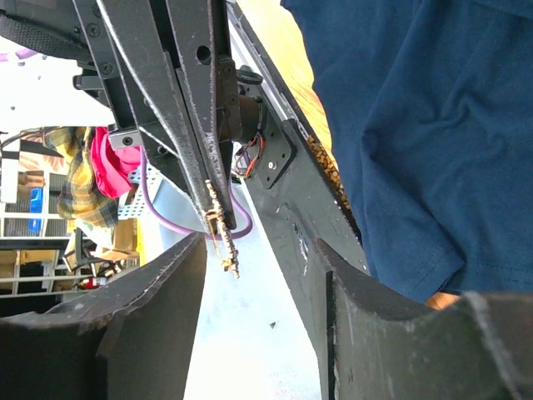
Q: Estimate the camera's range to the cloth at column 470, row 91. Give it in m. A rough figure will do.
A: 0.25 metres
Q: Estimate how far the cloth at column 470, row 91 sits to the left or right of the gripper tips. Give it in m. A rough figure will do.
A: 0.15 metres to the right
